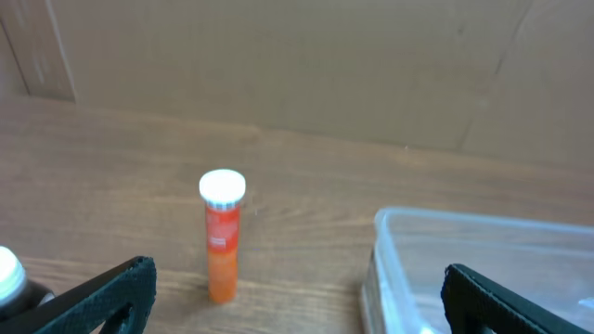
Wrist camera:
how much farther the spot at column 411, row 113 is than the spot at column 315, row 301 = 30.1cm.
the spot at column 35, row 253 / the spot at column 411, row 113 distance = 61.5cm.
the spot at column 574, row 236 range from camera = 30.4cm.
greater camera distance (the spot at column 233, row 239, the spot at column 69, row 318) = The spot at column 233, row 239.
